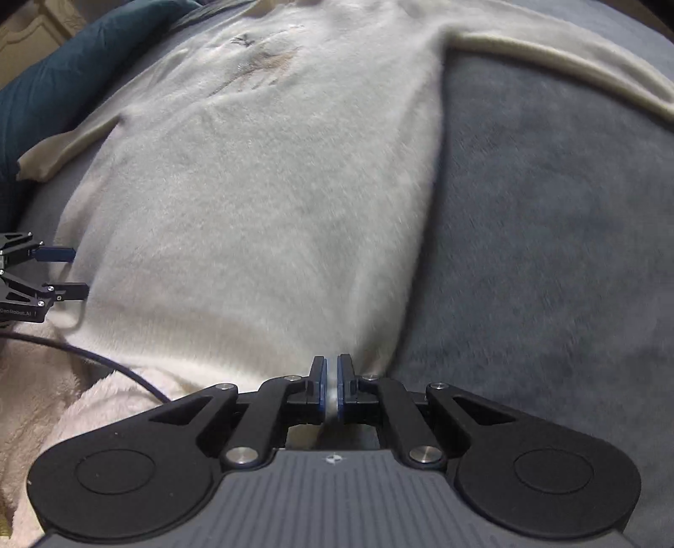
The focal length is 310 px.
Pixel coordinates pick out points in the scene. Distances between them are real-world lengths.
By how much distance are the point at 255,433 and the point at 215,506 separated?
1.02 inches

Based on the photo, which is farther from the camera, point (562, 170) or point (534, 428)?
point (562, 170)

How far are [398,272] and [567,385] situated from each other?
120 mm

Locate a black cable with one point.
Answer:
(92,356)

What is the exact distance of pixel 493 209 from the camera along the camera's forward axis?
6.97 inches

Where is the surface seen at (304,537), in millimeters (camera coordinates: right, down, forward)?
(-5, 40, 39)

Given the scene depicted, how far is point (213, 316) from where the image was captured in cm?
19.6

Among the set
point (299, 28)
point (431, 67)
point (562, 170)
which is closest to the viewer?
point (562, 170)

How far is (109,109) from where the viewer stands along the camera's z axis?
411 millimetres

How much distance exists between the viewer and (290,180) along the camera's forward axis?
8.44 inches

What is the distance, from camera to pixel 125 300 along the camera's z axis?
0.23 m

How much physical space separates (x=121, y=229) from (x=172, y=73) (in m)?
0.32

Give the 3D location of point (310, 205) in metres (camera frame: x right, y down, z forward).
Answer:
(-0.019, -0.057, 0.202)

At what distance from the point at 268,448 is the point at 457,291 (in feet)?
0.46

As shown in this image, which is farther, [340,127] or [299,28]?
[299,28]

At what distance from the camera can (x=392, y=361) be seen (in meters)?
0.17

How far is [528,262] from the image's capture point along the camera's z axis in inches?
6.36

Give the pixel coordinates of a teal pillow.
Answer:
[71, 71]

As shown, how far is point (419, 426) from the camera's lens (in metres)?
0.07
